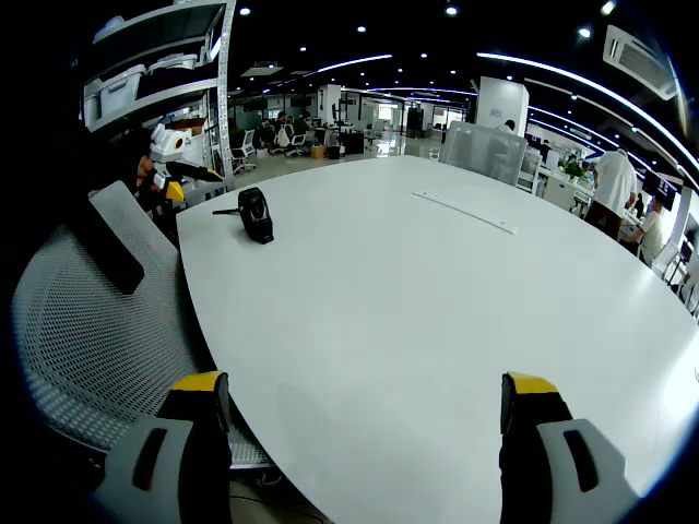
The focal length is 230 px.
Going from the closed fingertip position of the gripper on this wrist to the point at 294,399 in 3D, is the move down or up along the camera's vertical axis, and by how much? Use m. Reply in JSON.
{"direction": "down", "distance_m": 0.056}

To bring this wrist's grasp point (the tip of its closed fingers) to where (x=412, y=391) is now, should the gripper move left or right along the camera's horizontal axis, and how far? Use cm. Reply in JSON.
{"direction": "right", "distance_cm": 4.6}

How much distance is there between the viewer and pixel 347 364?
0.699ft

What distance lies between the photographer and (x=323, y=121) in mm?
5164

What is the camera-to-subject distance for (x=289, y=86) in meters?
4.873

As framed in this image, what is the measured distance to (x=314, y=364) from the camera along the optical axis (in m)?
0.212

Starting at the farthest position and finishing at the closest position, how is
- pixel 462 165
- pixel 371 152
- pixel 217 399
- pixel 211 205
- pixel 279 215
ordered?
pixel 371 152 → pixel 462 165 → pixel 211 205 → pixel 279 215 → pixel 217 399

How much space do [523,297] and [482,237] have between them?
7.08 inches

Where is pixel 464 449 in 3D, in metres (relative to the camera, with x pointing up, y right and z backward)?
(-0.155, 0.091, -0.136)

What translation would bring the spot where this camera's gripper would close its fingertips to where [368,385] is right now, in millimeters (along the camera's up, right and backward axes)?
(-47, 6, -69)

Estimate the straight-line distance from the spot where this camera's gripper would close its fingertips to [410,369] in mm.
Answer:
102

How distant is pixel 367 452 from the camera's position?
5.59 inches

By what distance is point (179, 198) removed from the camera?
0.991 feet

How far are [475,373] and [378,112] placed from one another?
22.293ft

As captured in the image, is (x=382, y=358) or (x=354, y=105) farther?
(x=354, y=105)

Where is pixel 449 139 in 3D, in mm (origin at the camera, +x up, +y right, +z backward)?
(714, 506, -1067)

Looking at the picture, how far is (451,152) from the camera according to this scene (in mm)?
1072

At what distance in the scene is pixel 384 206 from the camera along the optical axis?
532mm

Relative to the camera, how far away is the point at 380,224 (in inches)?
17.92

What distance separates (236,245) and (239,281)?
0.379 feet

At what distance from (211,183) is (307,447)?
1.255 metres

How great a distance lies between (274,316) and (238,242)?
211 mm

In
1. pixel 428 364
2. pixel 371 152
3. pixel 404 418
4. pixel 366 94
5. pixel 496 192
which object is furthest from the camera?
pixel 366 94

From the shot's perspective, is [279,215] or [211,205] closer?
[279,215]

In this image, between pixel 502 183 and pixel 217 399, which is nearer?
pixel 217 399

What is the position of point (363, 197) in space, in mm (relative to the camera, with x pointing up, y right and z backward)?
(184, 14, -581)
